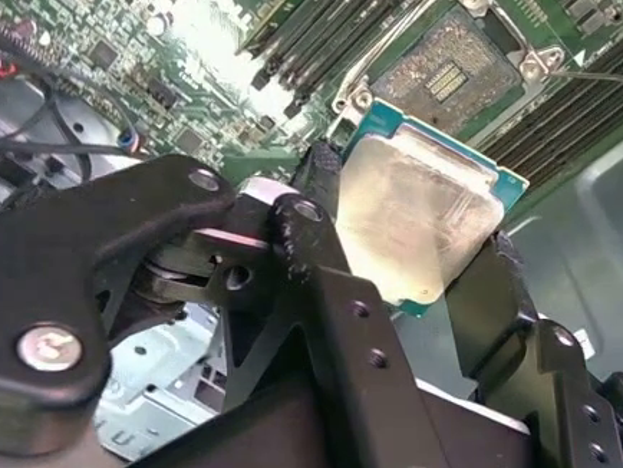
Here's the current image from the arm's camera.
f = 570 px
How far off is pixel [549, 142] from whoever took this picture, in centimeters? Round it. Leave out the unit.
30
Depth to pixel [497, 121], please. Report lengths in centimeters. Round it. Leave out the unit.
29
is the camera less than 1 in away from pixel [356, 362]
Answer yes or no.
no
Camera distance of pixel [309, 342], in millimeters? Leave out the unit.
83
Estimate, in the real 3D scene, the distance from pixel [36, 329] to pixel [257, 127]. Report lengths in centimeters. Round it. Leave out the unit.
26
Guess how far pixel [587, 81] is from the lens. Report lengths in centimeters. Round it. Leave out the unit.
28
